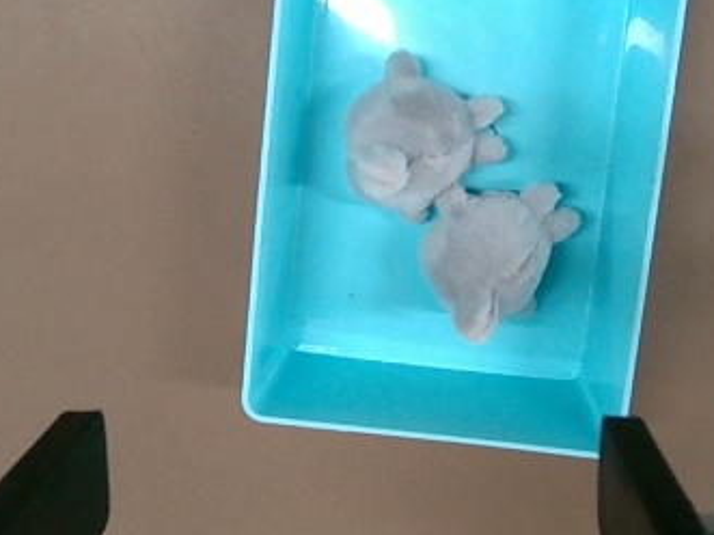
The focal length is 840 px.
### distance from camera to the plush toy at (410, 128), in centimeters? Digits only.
53.9

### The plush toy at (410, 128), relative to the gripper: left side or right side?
right

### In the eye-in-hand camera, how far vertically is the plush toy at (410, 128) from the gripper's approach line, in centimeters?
up by 4.1

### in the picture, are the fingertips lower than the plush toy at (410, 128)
yes

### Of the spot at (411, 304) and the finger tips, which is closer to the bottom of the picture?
the finger tips

